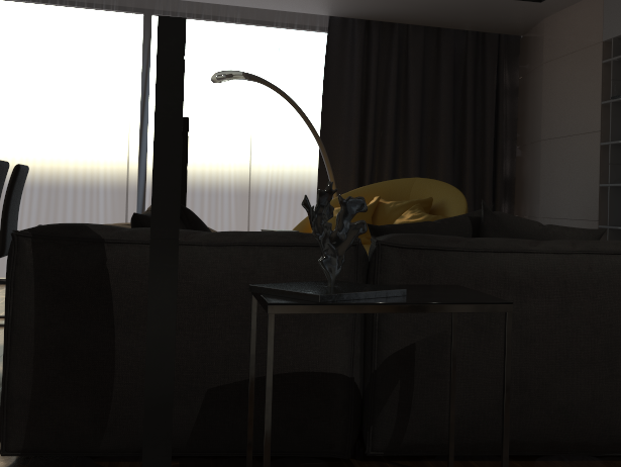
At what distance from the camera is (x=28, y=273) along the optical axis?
2.76 m

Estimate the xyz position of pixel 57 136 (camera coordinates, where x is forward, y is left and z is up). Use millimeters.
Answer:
(8142, 2200, 856)

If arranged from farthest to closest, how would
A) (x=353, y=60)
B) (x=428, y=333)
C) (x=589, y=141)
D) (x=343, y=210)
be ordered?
(x=353, y=60), (x=589, y=141), (x=428, y=333), (x=343, y=210)

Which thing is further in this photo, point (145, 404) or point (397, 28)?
point (397, 28)

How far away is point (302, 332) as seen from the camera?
2.72 metres

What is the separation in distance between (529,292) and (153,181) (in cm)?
117

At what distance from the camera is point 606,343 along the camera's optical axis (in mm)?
2689

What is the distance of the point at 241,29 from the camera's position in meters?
8.49

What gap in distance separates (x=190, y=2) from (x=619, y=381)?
659cm

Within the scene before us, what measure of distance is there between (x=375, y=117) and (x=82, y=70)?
267 centimetres

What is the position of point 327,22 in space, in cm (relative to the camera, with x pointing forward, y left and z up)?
(869, -17, 207)

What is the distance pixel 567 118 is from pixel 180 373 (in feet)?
17.5

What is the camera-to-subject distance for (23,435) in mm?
2787

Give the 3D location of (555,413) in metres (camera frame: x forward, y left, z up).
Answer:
(2.70, -0.75, -0.56)

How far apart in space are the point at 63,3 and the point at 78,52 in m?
0.45

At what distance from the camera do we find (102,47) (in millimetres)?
8208

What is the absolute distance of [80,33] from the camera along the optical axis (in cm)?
810

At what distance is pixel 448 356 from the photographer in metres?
2.70

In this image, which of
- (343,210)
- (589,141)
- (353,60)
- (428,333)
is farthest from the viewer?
(353,60)

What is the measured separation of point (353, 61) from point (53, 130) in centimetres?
275

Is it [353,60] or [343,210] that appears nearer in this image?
[343,210]

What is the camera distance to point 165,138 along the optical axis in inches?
93.6

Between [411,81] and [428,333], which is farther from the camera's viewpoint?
[411,81]
